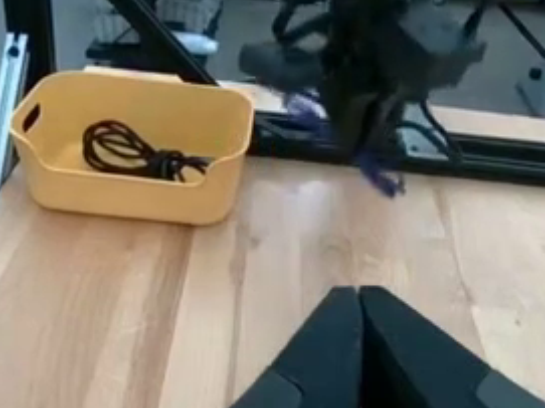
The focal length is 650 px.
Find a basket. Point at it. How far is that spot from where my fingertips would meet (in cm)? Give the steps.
Where the fingertips would meet: pixel (353, 311), depth ≈ 10.9 cm
Basket: pixel (192, 117), depth ≈ 61.9 cm
Ahead = object depth − fingertip depth = 61.9 − 10.9 = 51.0 cm
Right of the fingertips ≈ -10.4 cm
Down from the fingertips ≈ -9.7 cm
Total distance = √(ahead² + right² + down²) = √(51.0² + (-10.4)² + (-9.7)²) = 52.9 cm
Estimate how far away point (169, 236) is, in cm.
55.2
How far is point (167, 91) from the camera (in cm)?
61.3
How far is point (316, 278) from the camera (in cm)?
53.0
